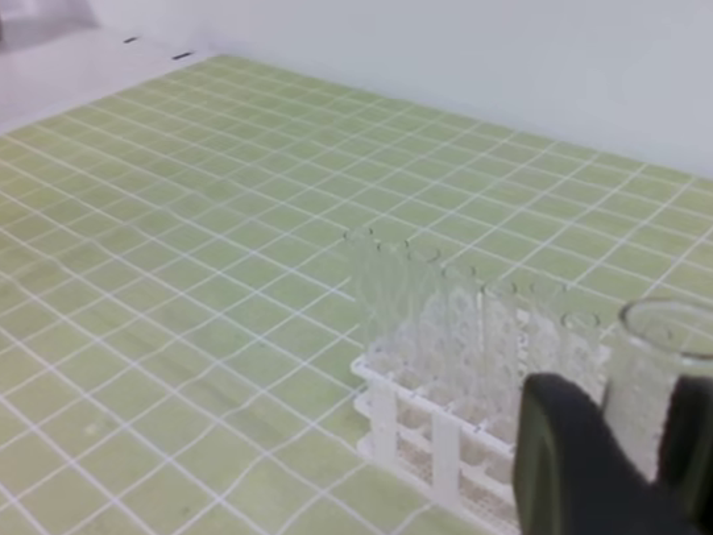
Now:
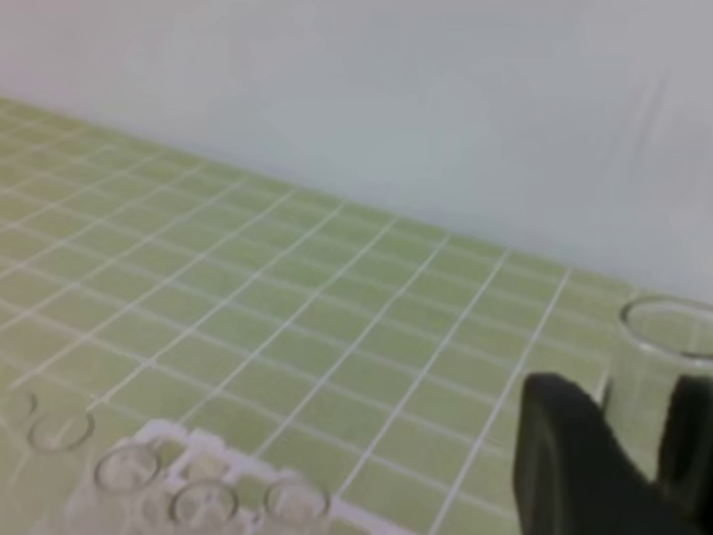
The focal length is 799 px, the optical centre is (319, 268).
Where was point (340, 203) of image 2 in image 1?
[597, 152]
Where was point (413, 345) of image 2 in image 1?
[650, 262]
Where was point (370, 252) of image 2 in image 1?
[621, 191]
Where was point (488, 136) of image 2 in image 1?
out of view
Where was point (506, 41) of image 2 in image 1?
out of view
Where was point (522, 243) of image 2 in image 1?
out of view
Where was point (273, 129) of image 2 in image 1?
[539, 91]
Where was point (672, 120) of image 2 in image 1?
out of view
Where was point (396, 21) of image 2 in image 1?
out of view
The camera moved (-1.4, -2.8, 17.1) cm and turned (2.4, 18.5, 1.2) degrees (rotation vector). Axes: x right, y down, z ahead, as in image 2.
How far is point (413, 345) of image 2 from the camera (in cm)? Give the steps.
In image 1: (650, 262)
Lens distortion: small
With the camera's turn undone = (650, 262) rotated by (-2.4, -18.5, -1.2) degrees = (375, 291)
Disparity in y = 291 - 345 = -54 px
Pixels from centre = 291 - 268 = 23 px
Depth = (focal length * move down - pixels from centre * move ahead) / disparity = (799 * (-2.8) - 23 * 17.1) / (-54) = (-2237.2 - 393.3) / (-54) = -2630.5 / (-54) = 48.7 cm
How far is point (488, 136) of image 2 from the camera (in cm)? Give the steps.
In image 1: out of view, so can't triangulate
Depth ≈ 57.9 cm
